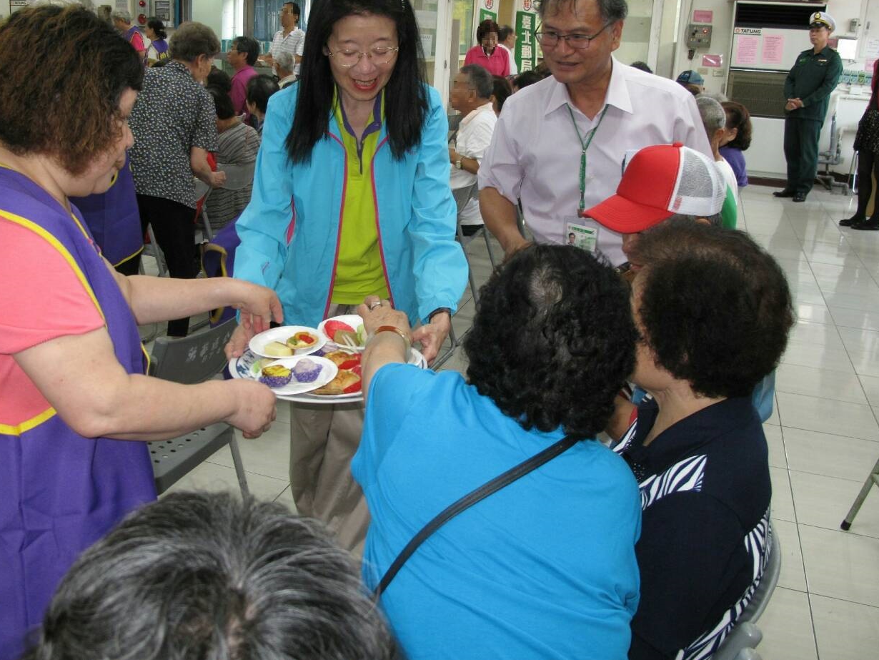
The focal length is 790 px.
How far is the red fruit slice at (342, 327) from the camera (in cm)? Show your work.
Endpoints: (323, 331), (355, 331)
True size ≈ 7.7 cm
Apparent size = 355 - 323 = 32 px
Distance from the camera = focal length × true size / apparent size = 790 × 7.7 / 32 = 190.1 cm
